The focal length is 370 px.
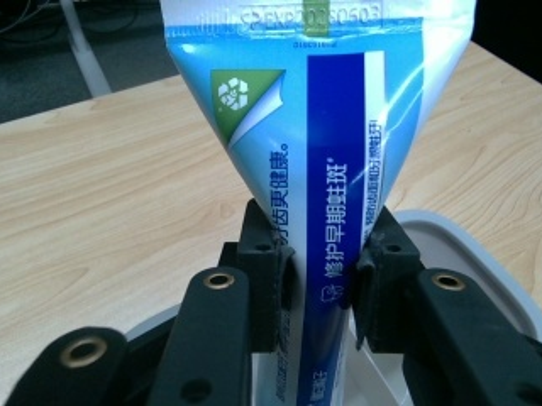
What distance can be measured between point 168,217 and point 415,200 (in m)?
0.20

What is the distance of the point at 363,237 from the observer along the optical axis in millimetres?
84

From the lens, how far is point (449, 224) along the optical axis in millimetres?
154

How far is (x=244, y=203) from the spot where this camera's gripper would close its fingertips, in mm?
183

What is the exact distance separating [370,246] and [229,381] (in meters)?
0.05

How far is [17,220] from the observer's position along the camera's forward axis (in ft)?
0.88

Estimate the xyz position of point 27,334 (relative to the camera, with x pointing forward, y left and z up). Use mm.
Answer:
(221, 146, -79)

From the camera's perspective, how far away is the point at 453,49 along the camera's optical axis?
7.5cm

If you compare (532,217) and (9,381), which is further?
(532,217)

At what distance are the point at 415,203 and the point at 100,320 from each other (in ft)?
0.82

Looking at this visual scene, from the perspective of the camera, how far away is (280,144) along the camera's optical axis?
7.9 centimetres

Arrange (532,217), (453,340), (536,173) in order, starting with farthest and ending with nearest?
(536,173)
(532,217)
(453,340)

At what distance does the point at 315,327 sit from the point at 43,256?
0.23 metres

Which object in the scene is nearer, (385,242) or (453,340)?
(453,340)

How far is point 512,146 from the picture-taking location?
1.183ft

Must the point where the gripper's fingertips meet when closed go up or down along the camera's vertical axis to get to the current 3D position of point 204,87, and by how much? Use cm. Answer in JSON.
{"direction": "up", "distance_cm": 3.2}

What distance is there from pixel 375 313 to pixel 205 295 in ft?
0.12

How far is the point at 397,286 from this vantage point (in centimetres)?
7.7

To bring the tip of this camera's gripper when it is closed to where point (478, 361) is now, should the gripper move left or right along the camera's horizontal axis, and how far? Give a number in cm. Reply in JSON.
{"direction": "right", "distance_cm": 1.8}

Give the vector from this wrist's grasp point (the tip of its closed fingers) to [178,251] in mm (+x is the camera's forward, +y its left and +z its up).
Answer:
(149, 77, -27)

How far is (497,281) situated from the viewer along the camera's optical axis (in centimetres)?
14.0

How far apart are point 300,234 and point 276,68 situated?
0.04 m

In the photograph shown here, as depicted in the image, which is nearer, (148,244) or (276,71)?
(276,71)

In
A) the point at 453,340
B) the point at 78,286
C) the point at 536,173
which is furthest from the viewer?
the point at 536,173

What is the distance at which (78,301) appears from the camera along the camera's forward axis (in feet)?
0.77

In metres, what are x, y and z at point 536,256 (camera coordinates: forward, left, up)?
(0.284, -0.209, -0.042)

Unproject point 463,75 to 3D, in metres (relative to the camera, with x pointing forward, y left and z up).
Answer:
(0.429, -0.227, 0.151)
